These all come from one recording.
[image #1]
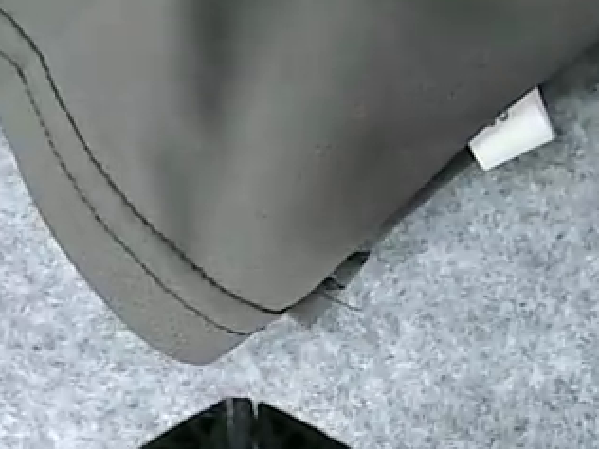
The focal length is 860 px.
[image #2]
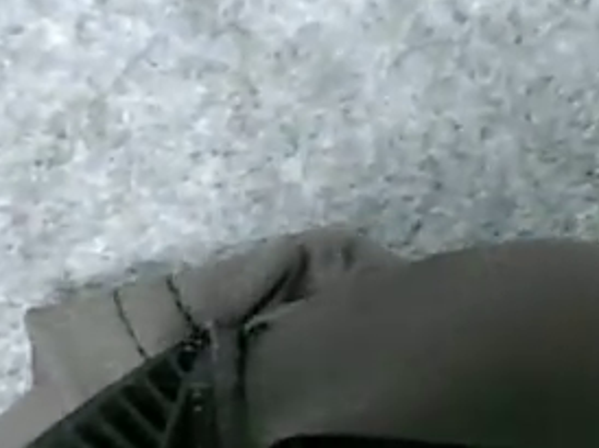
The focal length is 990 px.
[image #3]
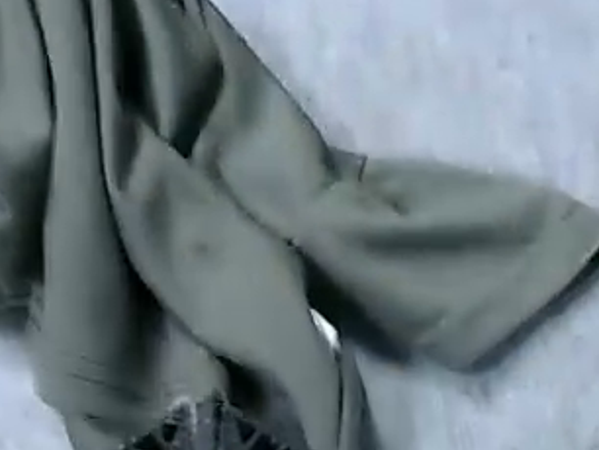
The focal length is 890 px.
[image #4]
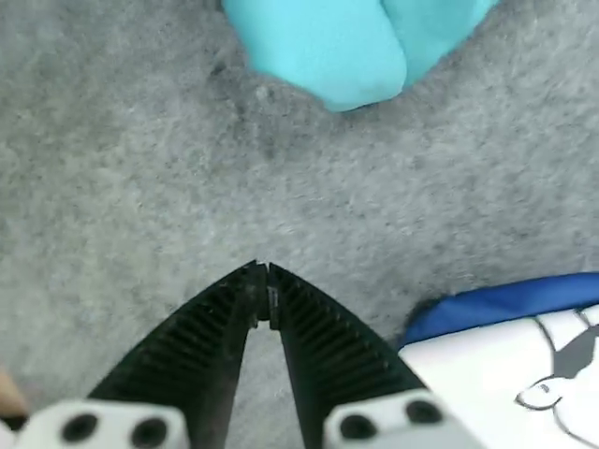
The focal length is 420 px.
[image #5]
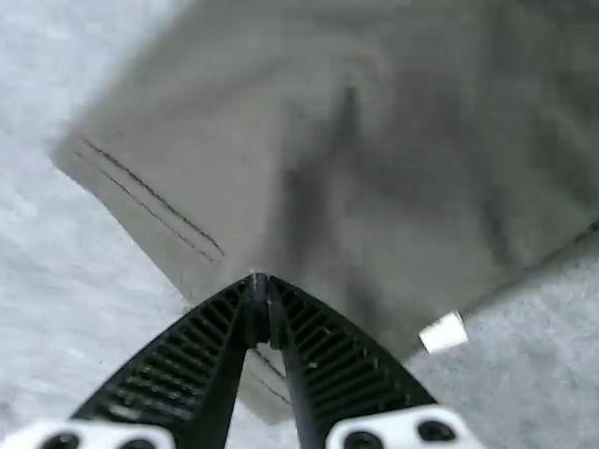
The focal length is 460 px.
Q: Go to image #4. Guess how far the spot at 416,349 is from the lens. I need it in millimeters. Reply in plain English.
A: The depth is 203 mm.
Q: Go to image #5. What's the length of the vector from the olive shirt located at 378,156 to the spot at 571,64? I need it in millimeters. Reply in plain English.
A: 63 mm
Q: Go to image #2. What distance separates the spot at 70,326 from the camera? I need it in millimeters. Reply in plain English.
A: I'd estimate 127 mm.
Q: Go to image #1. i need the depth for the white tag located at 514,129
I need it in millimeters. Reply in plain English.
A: The depth is 159 mm.
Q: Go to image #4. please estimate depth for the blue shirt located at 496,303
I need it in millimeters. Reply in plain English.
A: Maybe 216 mm.
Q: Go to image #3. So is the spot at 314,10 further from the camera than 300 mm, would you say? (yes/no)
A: Yes
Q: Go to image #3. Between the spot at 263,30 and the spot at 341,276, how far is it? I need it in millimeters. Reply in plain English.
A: Straight line: 150 mm.
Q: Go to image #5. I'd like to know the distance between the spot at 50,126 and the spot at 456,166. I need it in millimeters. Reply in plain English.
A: Close to 174 mm.
